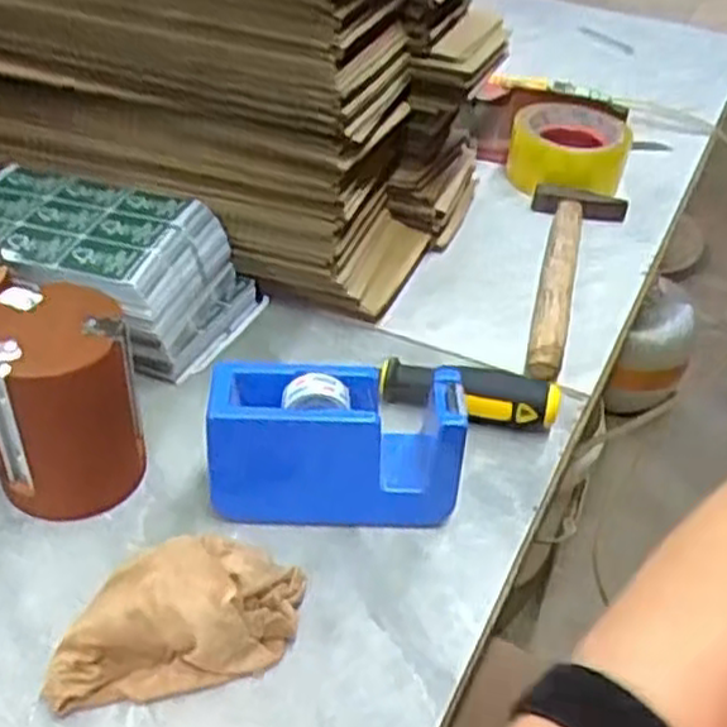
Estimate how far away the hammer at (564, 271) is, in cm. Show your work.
Opposite edges: (583, 191), (547, 381)
Physical span across the view ≈ 14.2 cm
Apparent span = √((583 − 547)² + (381 − 191)²) = 193 px
Focal length ≈ 890 px
Depth = focal length × physical span ÷ apparent span = 890 × 14.2 ÷ 193 = 65.5 cm
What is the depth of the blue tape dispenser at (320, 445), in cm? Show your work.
Opposite edges: (205, 442), (465, 447)
Physical span across the view ≈ 13.7 cm
Apparent span = √((465 − 205)² + (447 − 442)²) = 260 px
Depth = focal length × physical span ÷ apparent span = 890 × 13.7 ÷ 260 = 46.9 cm
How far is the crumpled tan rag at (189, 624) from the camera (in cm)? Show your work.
Opposite edges: (54, 649), (305, 590)
Physical span across the view ≈ 11.7 cm
Apparent span = √((305 − 54)² + (649 − 590)²) = 258 px
Depth = focal length × physical span ÷ apparent span = 890 × 11.7 ÷ 258 = 40.4 cm
